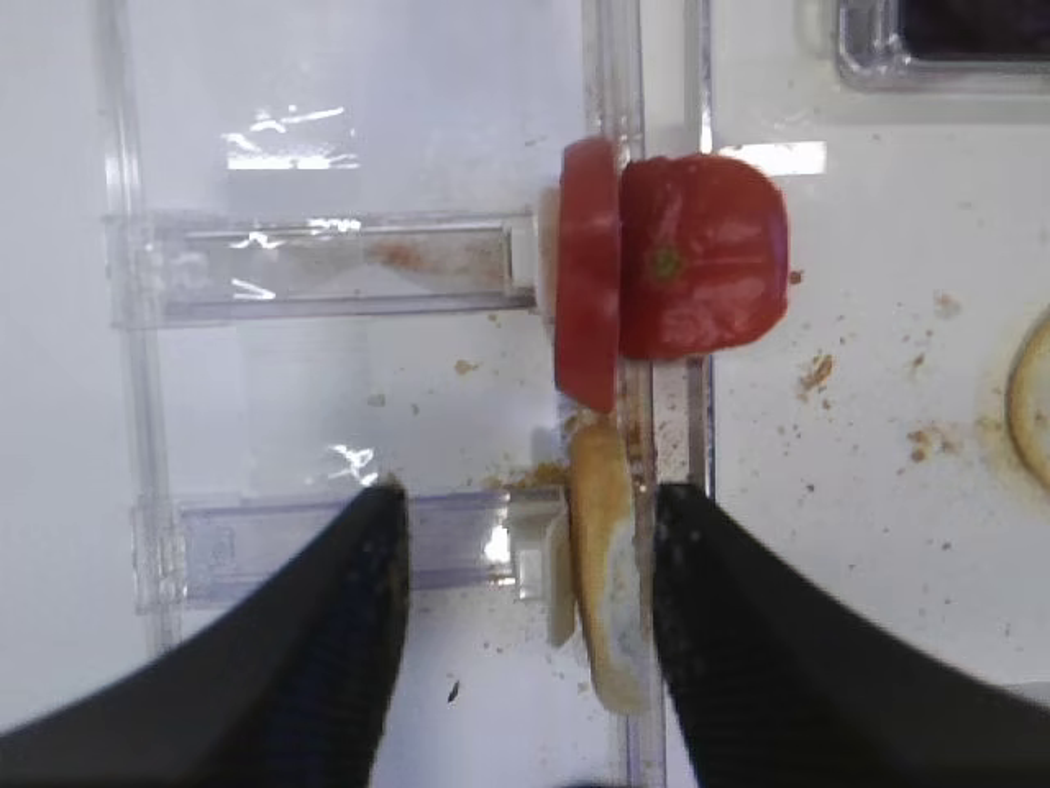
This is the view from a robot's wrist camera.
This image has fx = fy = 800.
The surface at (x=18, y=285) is 0.0 centimetres above the work surface.
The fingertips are 16.9 centimetres off the work surface.
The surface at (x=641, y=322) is 4.3 centimetres above the work surface.
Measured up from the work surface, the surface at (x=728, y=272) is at 5.0 centimetres.
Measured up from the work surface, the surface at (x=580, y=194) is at 6.6 centimetres.
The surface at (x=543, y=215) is 5.9 centimetres above the work surface.
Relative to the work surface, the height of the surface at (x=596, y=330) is 6.7 centimetres.
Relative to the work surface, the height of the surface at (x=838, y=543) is 0.0 centimetres.
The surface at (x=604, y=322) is 6.8 centimetres above the work surface.
